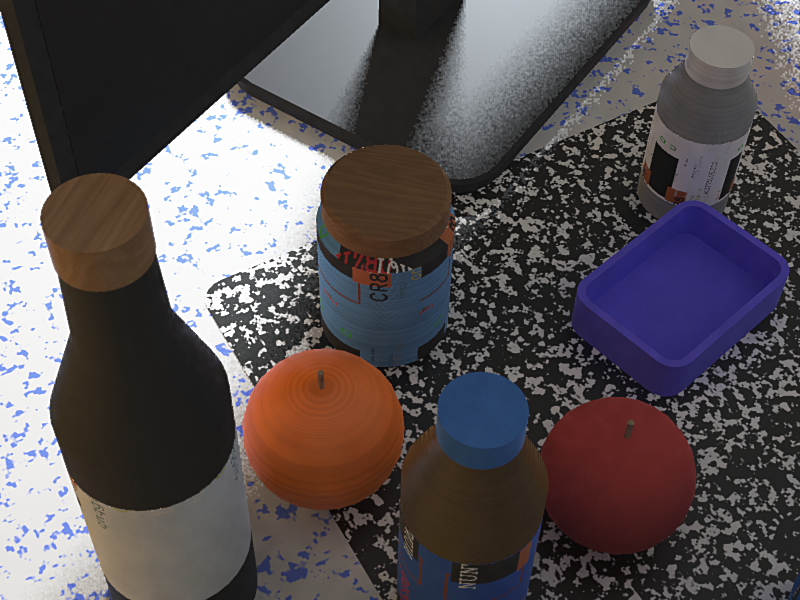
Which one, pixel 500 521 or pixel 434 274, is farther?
pixel 434 274

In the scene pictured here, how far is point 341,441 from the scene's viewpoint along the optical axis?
529 millimetres

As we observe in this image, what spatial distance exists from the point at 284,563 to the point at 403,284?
12.8 cm

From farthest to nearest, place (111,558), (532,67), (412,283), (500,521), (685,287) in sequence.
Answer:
(532,67), (685,287), (412,283), (111,558), (500,521)

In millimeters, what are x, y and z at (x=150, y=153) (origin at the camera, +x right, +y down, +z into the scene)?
(-105, -62, 554)

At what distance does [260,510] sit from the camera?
0.572 m

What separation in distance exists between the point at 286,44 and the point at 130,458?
37.8 centimetres

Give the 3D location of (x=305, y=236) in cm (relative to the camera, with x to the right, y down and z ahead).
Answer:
(-4.8, -3.2, 67.0)

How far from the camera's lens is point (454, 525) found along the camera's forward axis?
44.8 centimetres

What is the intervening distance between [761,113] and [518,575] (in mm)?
357

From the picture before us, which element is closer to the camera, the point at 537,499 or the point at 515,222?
the point at 537,499

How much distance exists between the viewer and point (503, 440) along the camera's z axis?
42.4 cm

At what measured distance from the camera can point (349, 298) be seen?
1.900 feet

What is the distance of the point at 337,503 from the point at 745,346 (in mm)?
219

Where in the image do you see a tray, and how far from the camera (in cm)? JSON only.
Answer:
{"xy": [678, 297], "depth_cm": 64.5}

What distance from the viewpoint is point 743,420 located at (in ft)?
1.985

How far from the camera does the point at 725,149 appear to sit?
2.083 feet

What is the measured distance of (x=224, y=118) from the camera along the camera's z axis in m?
0.721
